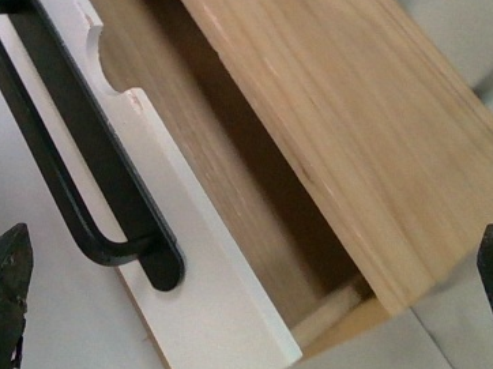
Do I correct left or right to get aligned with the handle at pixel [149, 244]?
left
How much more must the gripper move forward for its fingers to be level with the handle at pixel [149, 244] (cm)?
11.3
